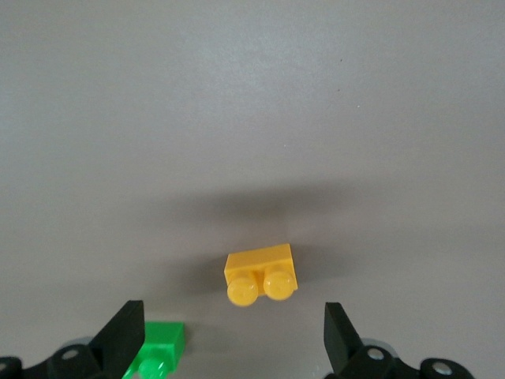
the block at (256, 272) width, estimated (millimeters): 41
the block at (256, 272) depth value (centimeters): 26.6
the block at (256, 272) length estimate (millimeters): 59
